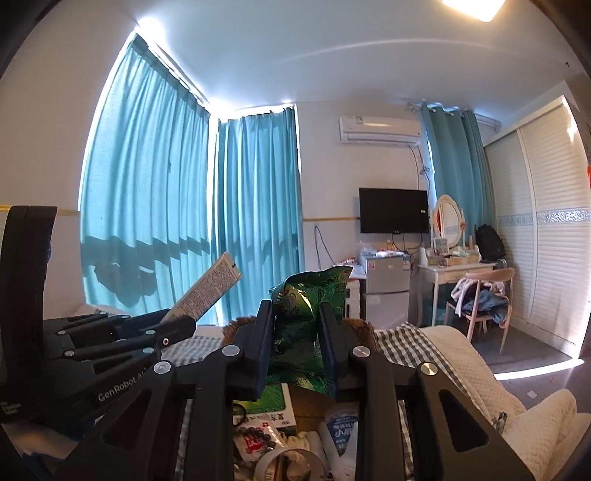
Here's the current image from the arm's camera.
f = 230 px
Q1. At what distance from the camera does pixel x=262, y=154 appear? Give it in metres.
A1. 2.296 m

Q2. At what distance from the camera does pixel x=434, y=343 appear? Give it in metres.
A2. 0.466 m

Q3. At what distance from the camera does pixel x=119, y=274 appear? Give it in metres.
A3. 1.008 m

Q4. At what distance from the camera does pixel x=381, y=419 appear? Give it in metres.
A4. 0.044 m

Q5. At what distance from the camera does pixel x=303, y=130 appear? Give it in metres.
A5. 2.191 m

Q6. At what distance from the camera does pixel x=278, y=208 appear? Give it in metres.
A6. 2.296 m

